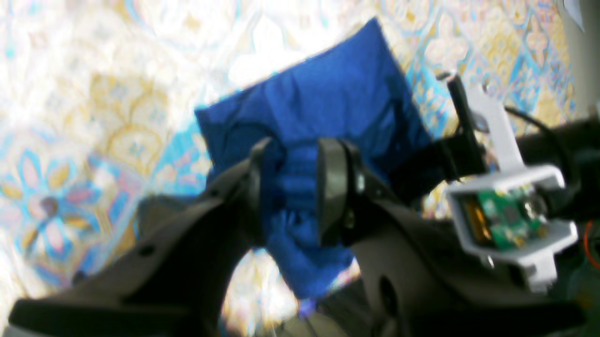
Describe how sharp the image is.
blurry overall
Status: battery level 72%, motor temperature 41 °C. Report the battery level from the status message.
72%
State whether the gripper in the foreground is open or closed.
partly open
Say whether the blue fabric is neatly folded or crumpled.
crumpled
Ranking pixel (202, 210) and pixel (385, 97) by distance from the camera, which comes out farther?
pixel (385, 97)
Find the depth of the T-shirt at pixel (328, 103). (in inches)
about 9.3 inches
